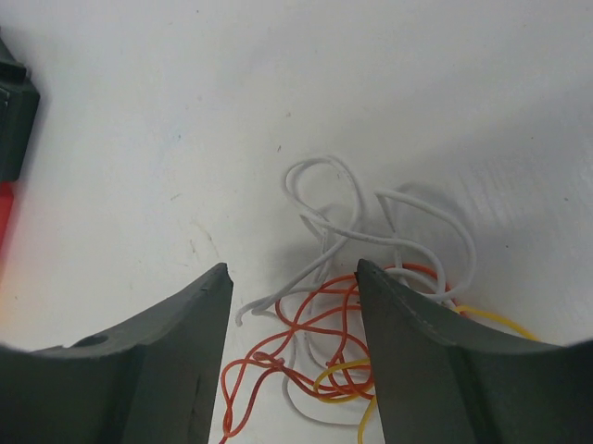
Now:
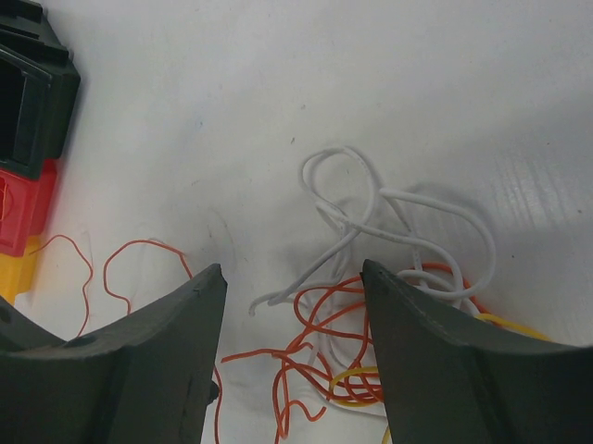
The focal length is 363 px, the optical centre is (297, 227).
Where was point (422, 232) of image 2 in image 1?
[406, 233]
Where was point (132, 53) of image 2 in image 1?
[98, 70]
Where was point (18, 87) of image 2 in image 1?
out of view
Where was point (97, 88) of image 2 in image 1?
[60, 106]
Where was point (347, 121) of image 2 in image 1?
[328, 132]
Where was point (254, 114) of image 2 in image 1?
[233, 128]
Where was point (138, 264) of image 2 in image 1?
[112, 285]
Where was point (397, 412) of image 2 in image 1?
on the gripper
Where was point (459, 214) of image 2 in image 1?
[439, 214]
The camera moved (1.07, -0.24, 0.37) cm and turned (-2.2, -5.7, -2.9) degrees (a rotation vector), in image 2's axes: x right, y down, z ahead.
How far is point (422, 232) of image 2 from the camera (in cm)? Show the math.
In image 1: (406, 233)
Lens distortion: small
With the camera's turn undone = (406, 233) rotated by (2.2, 5.7, 2.9) degrees = (447, 226)
Parallax in x = 447 - 422 = 25 px
Pixels from centre = 447 - 297 = 150 px
Depth = (focal length * move right - pixels from centre * move ahead) / parallax = (363 * 1.07 - 150 * 0.37) / 25 = (388.41 - 55.5) / 25 = 332.91 / 25 = 13.3 cm
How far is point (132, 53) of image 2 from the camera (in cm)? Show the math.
In image 1: (98, 70)
Lens distortion: small
With the camera's turn undone = (98, 70) rotated by (2.2, 5.7, 2.9) degrees = (148, 52)
Parallax in x = 148 - 132 = 16 px
Pixels from centre = 148 - 297 = -149 px
Depth = (focal length * move right - pixels from centre * move ahead) / parallax = (363 * 1.07 - (-149) * 0.37) / 16 = (388.41 - (-55.13)) / 16 = 443.54 / 16 = 27.7 cm
